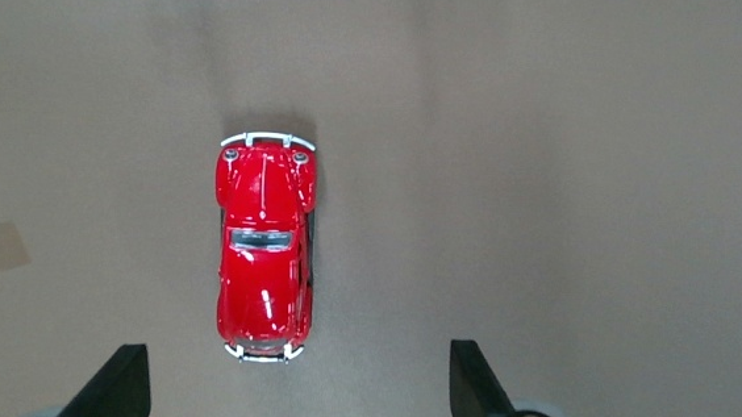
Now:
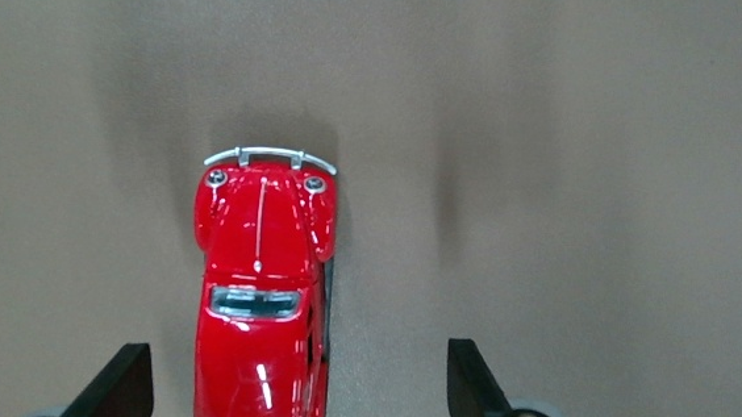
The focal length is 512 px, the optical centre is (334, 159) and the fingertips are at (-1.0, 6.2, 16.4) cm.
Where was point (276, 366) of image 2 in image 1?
[277, 282]
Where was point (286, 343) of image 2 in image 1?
[282, 268]
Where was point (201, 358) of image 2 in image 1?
[224, 279]
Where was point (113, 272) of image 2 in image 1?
[152, 227]
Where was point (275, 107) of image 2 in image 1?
[270, 102]
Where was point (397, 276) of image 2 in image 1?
[361, 224]
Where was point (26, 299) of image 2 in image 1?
[86, 248]
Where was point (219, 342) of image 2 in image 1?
[236, 267]
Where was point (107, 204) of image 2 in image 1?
[146, 176]
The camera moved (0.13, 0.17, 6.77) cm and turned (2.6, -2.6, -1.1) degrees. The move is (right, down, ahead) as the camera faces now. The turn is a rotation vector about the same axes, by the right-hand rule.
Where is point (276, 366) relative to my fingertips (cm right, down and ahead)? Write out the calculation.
Match in image 1: (277, 282)
Lens distortion: small
With the camera's turn undone = (277, 282) rotated by (-2.6, 2.6, 1.1) degrees = (297, 305)
Disparity in y = 305 - 366 = -61 px
Pixels from centre = 305 - 159 = 146 px
Depth = (focal length * move down - pixels from centre * move ahead) / disparity = (512 * 0.17 - 146 * 6.77) / (-61) = (87.04 - 988.42) / (-61) = -901.38 / (-61) = 14.8 cm
Right of the camera = (x - centre x) * depth / focal length = (276 - 334) * 14.8 / 512 = -1.7 cm
Down from the camera = (y - centre y) * depth / focal length = (366 - 159) * 14.8 / 512 = 6.0 cm
Offset = (right, down, depth) - fingertips = (-1.7, 6.0, 14.8) - (-1.0, 6.2, 16.4) = (-0.7, -0.2, -1.6) cm
Between the fingers? yes
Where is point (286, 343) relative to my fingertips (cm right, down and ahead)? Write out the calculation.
Match in image 1: (282, 268)
Lens distortion: small
With the camera's turn undone = (282, 268) rotated by (-2.6, 2.6, 1.1) degrees = (303, 291)
Disparity in y = 291 - 343 = -52 px
Pixels from centre = 291 - 159 = 132 px
Depth = (focal length * move down - pixels from centre * move ahead) / disparity = (512 * 0.17 - 132 * 6.77) / (-52) = (87.04 - 893.64) / (-52) = -806.6 / (-52) = 15.5 cm
Right of the camera = (x - centre x) * depth / focal length = (286 - 334) * 15.5 / 512 = -1.5 cm
Down from the camera = (y - centre y) * depth / focal length = (343 - 159) * 15.5 / 512 = 5.6 cm
Offset = (right, down, depth) - fingertips = (-1.5, 5.6, 15.5) - (-1.0, 6.2, 16.4) = (-0.5, -0.6, -0.9) cm
Between the fingers? yes
